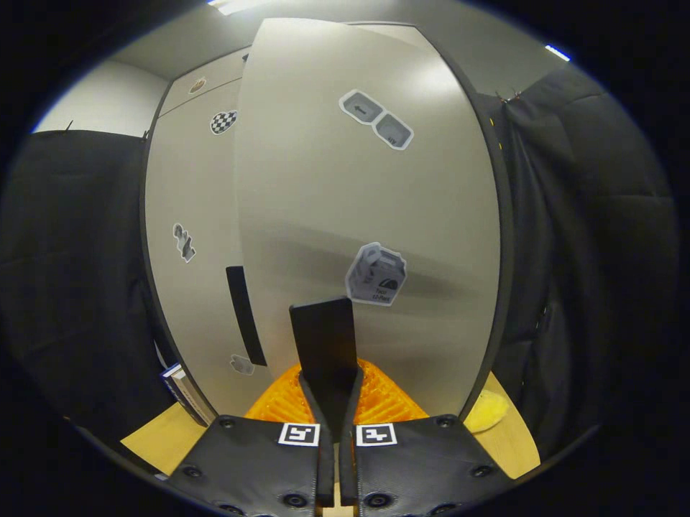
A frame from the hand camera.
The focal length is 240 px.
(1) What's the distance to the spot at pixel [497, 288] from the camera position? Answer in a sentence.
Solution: The spot at pixel [497, 288] lies at roughly 8.4 in from the camera.
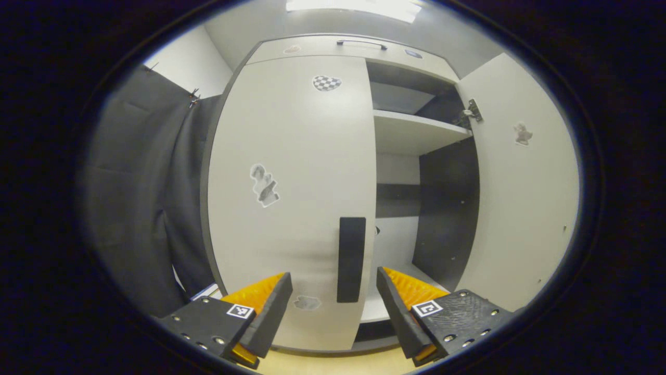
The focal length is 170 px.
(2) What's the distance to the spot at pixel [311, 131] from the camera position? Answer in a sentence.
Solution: The spot at pixel [311, 131] lies at roughly 8.7 in from the camera.
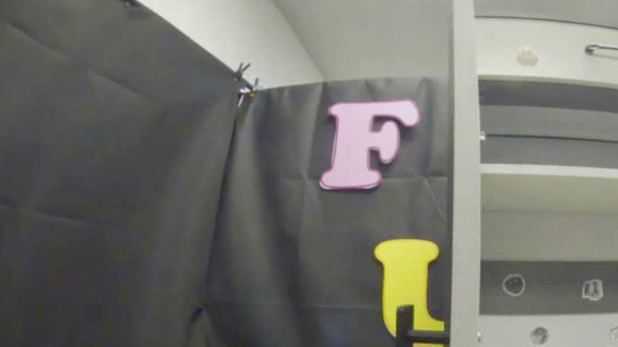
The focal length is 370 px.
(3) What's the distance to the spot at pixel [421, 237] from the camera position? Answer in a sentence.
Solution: The spot at pixel [421, 237] lies at roughly 36.5 in from the camera.
